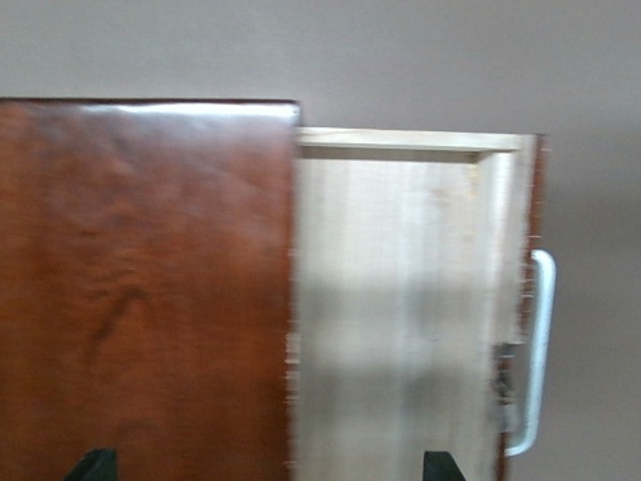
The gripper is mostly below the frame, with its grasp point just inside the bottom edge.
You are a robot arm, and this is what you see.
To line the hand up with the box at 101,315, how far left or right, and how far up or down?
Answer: Shift it 11.8 centimetres to the left and 1.7 centimetres up.
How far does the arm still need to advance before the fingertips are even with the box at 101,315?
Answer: About 16.3 centimetres, forward only.
